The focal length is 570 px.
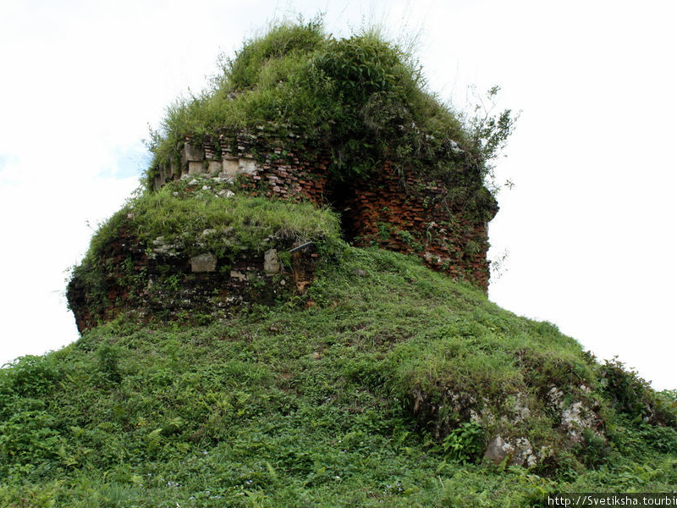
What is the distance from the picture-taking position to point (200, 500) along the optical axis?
4.17m

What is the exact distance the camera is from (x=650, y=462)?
5487mm

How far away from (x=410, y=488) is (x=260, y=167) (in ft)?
23.4

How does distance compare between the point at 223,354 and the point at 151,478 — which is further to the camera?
the point at 223,354

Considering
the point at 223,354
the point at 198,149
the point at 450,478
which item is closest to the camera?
the point at 450,478

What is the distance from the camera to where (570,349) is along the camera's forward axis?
7.74 m

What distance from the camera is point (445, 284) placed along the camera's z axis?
9.96 metres

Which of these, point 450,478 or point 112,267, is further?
point 112,267

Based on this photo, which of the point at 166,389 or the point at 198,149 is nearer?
the point at 166,389

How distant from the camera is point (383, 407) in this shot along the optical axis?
5828mm

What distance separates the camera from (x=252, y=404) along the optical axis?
5.91 meters

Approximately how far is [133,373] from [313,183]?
551 cm

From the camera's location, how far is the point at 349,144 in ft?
36.3

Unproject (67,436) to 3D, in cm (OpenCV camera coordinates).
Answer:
(-264, 177, 549)

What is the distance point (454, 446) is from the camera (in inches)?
201

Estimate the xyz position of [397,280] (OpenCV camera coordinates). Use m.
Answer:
(0.97, 0.44, 9.36)

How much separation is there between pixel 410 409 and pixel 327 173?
20.8ft

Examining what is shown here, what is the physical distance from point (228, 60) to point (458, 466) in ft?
34.3

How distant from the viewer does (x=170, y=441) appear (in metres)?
5.38

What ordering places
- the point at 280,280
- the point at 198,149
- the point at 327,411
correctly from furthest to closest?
the point at 198,149, the point at 280,280, the point at 327,411

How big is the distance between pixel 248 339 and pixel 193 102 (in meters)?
5.84

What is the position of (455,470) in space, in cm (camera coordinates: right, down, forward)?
(99, 183, 484)

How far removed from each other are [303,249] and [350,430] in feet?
12.1
